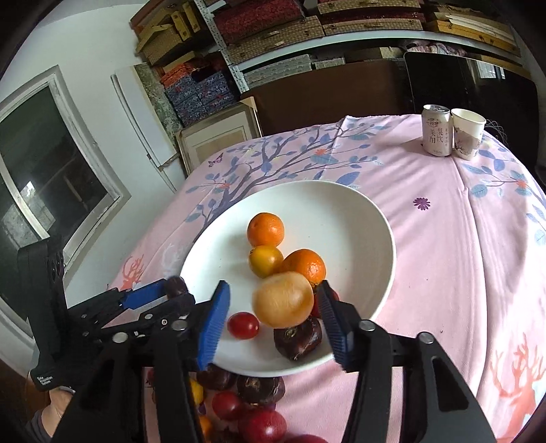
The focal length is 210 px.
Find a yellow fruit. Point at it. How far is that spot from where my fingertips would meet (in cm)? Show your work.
Where the fingertips would meet: pixel (276, 290), depth ≈ 12.9 cm
Yellow fruit: pixel (264, 259), depth ≈ 21.9 cm
Forward = object depth - fingertip depth = 21.9 - 12.9 = 9.0 cm
Right of the fingertips ≈ -1.2 cm
Down from the fingertips ≈ -0.8 cm
Total distance = sqrt(forward^2 + right^2 + down^2) = sqrt(9.0^2 + (-1.2)^2 + (-0.8)^2) = 9.1 cm
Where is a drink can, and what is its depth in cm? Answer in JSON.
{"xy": [436, 117], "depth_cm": 24.0}
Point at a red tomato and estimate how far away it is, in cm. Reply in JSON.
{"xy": [243, 325], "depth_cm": 18.1}
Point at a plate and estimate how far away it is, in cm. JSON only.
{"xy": [327, 217], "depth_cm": 26.8}
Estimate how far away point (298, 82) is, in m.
0.91
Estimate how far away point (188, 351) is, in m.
0.07
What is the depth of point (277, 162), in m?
0.47
